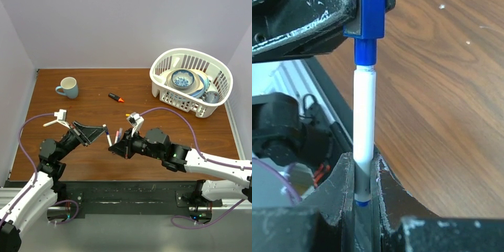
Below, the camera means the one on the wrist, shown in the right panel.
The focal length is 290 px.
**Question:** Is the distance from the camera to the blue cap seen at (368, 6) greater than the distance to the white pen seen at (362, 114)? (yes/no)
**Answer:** no

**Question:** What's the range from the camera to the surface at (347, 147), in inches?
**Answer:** 17.8 in

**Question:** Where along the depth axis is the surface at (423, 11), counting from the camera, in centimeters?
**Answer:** 46.1 cm

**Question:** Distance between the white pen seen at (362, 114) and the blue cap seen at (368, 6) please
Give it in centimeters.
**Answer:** 4.2 cm

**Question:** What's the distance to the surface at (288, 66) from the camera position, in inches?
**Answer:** 25.4 in

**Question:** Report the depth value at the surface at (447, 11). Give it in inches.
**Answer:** 17.0 in

